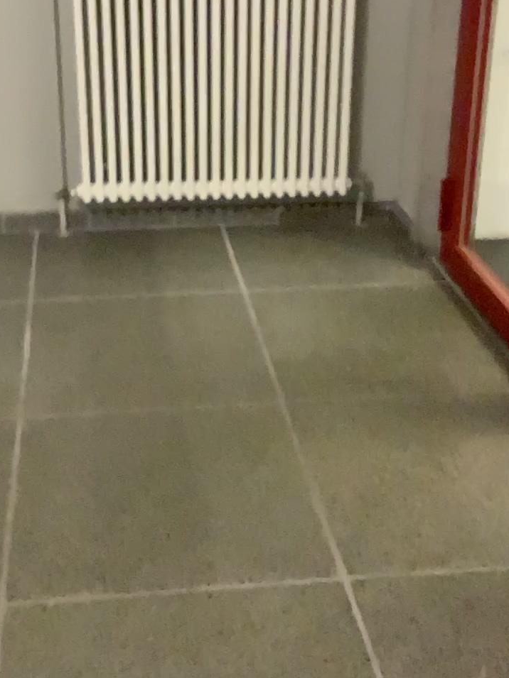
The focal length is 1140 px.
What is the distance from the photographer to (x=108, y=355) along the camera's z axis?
3.20 metres

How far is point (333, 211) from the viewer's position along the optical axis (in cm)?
418

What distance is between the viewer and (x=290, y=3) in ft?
12.4

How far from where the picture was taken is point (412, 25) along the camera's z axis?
393 cm

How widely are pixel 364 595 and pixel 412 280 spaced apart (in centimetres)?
163

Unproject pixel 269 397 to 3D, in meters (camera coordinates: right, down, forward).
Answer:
(0.04, 0.15, 3.00)

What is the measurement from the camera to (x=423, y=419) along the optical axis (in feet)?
9.56

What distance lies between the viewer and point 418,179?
4.13m

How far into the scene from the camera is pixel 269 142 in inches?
157

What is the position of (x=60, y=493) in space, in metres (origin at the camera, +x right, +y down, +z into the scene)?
(-0.44, 0.35, 2.58)

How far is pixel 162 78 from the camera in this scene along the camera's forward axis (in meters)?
3.83

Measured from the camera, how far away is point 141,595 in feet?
7.44

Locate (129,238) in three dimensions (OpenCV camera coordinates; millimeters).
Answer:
(-436, -354, 3973)
